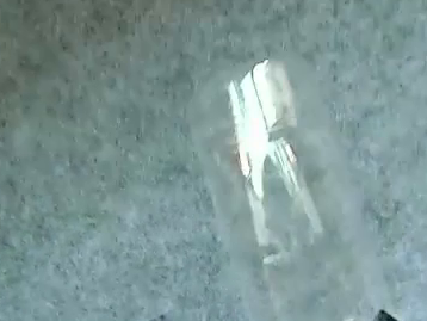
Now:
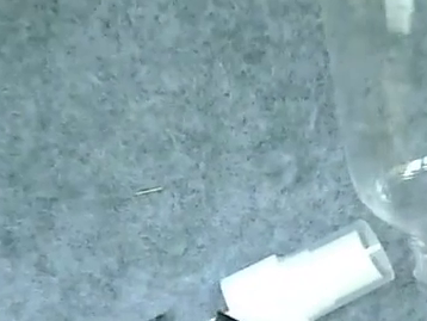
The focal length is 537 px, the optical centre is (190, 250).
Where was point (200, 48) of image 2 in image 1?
[122, 277]
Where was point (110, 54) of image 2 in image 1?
[60, 285]
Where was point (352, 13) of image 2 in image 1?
[221, 247]
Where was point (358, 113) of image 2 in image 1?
[237, 314]
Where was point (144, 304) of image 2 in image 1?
out of view
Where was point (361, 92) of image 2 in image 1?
[237, 299]
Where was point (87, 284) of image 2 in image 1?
out of view
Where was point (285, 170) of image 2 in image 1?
out of view
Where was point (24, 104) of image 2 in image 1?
out of view
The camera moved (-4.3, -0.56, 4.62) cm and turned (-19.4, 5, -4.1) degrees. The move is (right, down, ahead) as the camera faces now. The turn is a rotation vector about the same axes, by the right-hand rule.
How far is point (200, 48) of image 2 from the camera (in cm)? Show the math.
Same point in image 1: (122, 277)
Lens distortion: small
Corrected for the turn = (122, 277) rotated by (19.4, -5, 4.1) degrees = (74, 83)
Disparity in x = 74 - 200 = -126 px
Pixels from centre = 74 - 190 = -116 px
Depth = (focal length * move right - pixels from centre * move ahead) / disparity = (537 * (-4.3) - (-116) * 4.62) / (-126) = (-2309.1 - (-535.92)) / (-126) = -1773.18 / (-126) = 14.1 cm
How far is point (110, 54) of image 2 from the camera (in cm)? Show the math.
Same point in image 1: (60, 285)
Lens distortion: small
Corrected for the turn = (60, 285) rotated by (19.4, -5, 4.1) degrees = (7, 86)
Disparity in x = 7 - 110 = -103 px
Pixels from centre = 7 - 190 = -183 px
Depth = (focal length * move right - pixels from centre * move ahead) / disparity = (537 * (-4.3) - (-183) * 4.62) / (-103) = (-2309.1 - (-845.46)) / (-103) = -1463.64 / (-103) = 14.2 cm
